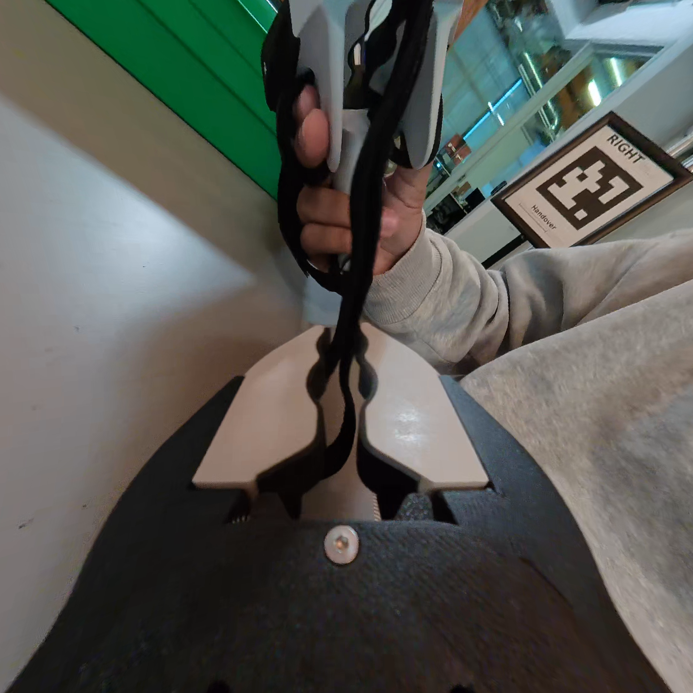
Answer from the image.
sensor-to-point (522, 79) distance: 4.439 metres.
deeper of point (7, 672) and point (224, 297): Point (224, 297).
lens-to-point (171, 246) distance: 0.182 metres.
